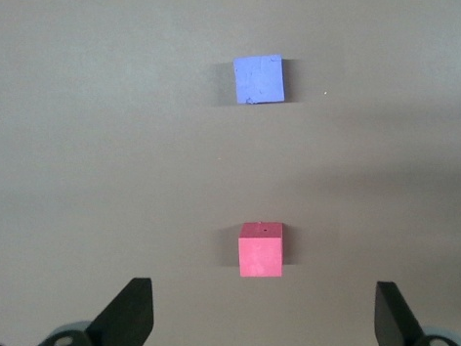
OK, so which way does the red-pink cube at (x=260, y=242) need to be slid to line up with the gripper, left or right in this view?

right

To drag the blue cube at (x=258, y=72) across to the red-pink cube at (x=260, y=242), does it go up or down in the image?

down

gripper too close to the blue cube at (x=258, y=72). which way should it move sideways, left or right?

right

